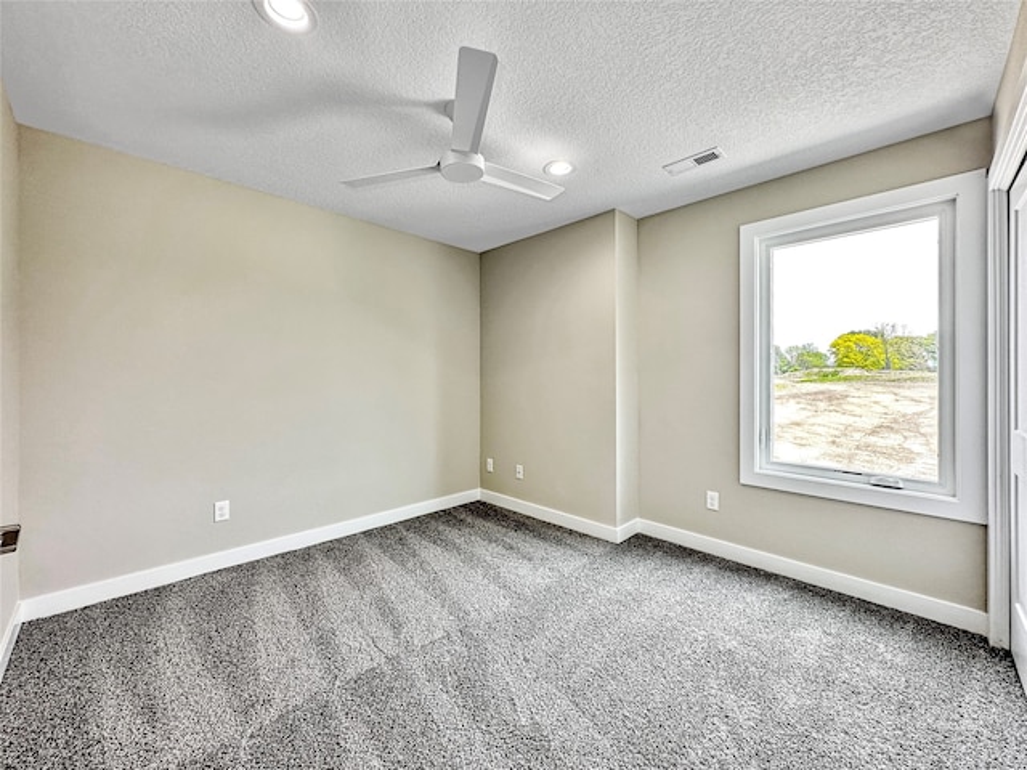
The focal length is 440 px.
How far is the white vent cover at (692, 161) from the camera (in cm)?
246.3
